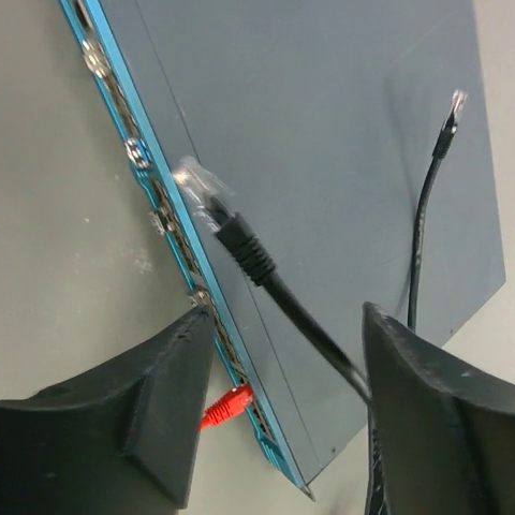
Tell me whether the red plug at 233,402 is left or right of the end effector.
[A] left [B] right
A
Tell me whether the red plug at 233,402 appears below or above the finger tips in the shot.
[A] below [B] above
A
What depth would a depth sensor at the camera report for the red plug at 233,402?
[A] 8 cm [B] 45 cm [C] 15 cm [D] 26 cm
D
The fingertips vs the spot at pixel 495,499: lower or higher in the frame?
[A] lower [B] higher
B
